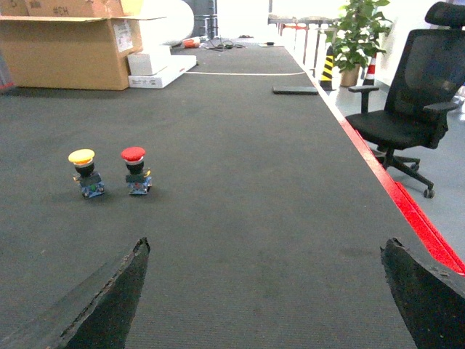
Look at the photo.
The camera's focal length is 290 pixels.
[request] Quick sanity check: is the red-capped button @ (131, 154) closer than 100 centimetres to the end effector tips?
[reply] yes
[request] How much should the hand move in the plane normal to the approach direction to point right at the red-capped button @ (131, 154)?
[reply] 18.8 centimetres to the left, 13.3 centimetres down
